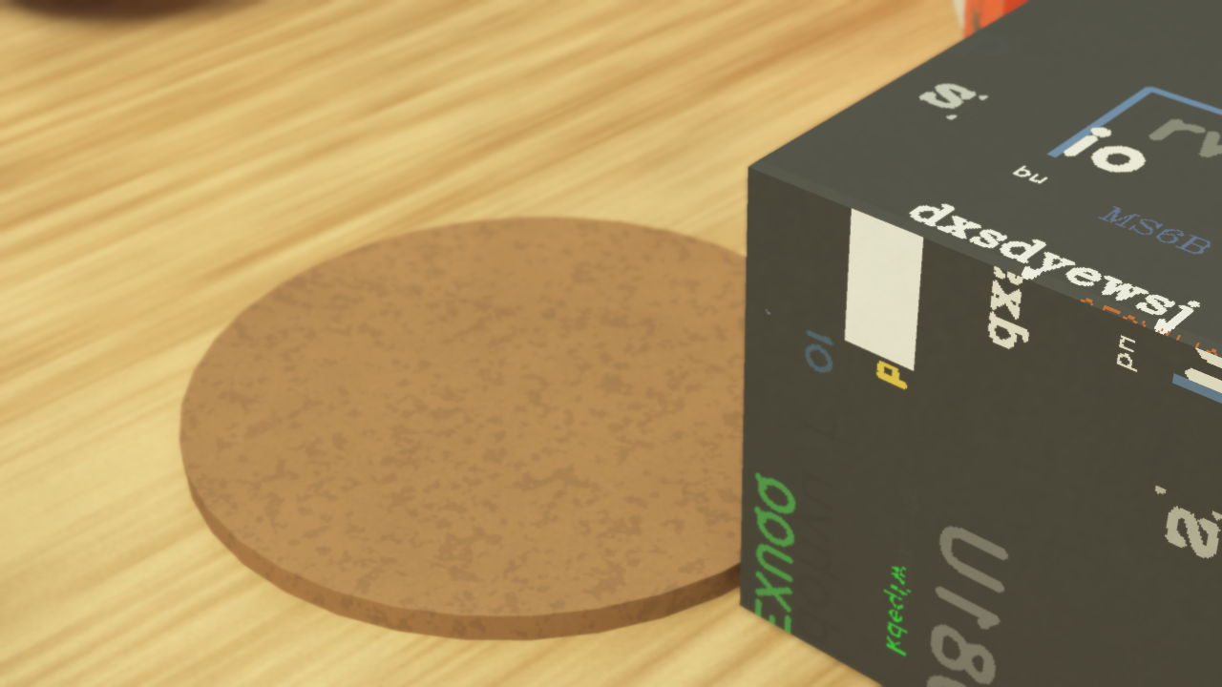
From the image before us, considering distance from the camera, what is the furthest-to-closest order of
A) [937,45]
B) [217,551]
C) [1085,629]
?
[937,45] → [217,551] → [1085,629]

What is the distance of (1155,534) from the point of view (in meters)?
0.206

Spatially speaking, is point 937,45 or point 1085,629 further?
point 937,45

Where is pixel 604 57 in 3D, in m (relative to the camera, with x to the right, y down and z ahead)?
(-0.001, -0.054, 0.388)

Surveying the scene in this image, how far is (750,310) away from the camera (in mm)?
233

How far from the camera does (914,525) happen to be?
0.229m

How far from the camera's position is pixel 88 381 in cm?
30.3

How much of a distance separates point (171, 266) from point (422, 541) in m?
0.088

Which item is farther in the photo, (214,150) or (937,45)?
(937,45)

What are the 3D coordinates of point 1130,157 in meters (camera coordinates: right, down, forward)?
(0.056, -0.020, 0.221)

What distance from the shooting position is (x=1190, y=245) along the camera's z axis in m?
0.206

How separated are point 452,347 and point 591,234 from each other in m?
0.037

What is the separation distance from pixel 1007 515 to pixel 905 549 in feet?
0.055

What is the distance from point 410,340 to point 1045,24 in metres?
0.105

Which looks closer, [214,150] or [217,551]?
[217,551]

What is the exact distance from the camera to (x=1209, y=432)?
7.70 inches

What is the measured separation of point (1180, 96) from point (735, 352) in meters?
0.086

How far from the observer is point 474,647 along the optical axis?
0.832ft

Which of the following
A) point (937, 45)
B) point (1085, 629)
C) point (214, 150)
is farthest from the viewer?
point (937, 45)

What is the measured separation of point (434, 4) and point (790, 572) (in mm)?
196

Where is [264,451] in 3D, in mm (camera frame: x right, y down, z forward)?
(-47, 15, 281)

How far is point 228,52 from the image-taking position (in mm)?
393

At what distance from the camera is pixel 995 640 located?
0.228 meters
